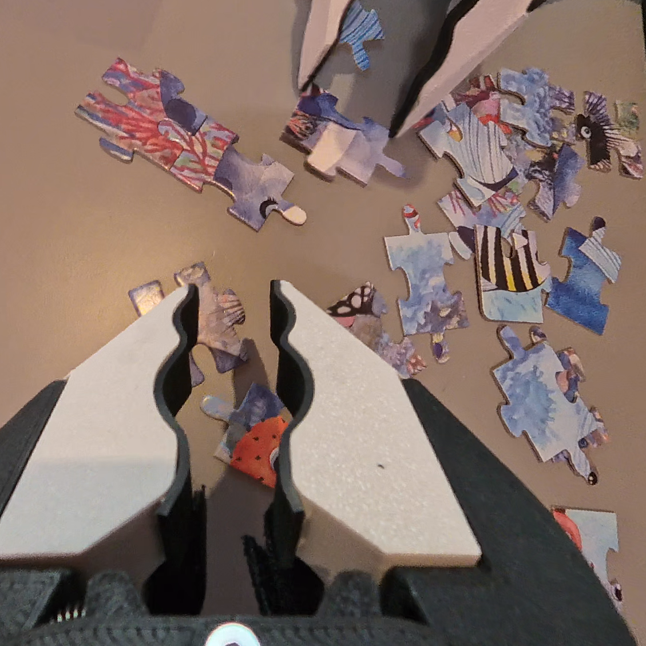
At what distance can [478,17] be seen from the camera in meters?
0.20

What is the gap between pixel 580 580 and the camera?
2.62 inches

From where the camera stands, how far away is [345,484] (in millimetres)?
74

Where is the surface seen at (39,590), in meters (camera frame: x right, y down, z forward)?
(-0.036, 0.034, 0.052)

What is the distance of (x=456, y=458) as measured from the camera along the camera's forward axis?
8.2 centimetres

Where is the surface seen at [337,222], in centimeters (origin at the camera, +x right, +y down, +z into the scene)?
(0.3, -4.5, 22.1)

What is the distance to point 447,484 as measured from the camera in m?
0.08

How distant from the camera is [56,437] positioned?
72 mm

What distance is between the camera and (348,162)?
0.753 feet

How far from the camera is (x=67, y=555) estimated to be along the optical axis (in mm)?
56

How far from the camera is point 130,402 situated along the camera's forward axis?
0.08 meters
